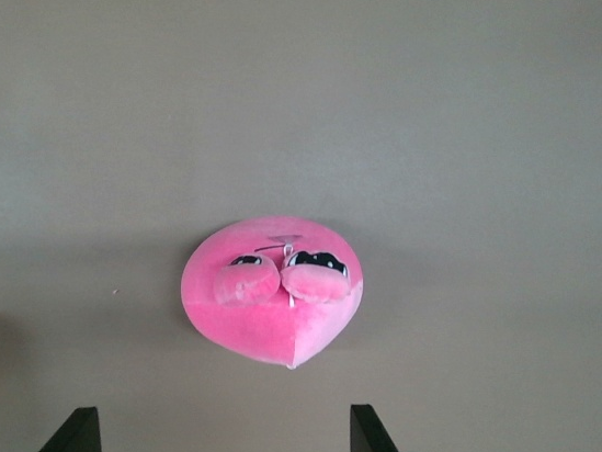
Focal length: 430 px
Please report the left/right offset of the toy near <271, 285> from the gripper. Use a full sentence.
The side offset from the fingertips to the toy near <271, 285> works out to 2.6 centimetres to the right.
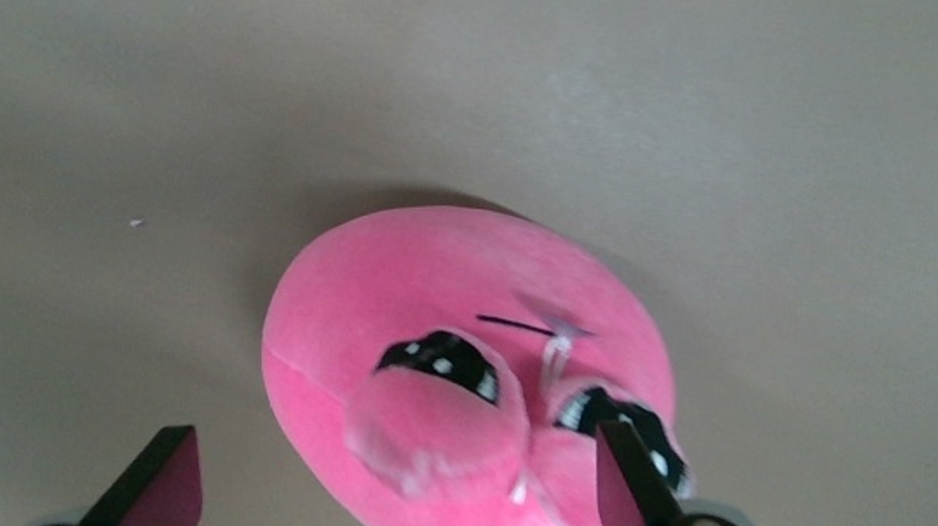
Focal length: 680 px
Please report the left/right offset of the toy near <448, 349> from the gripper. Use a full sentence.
The side offset from the fingertips to the toy near <448, 349> works out to 1.3 centimetres to the right.
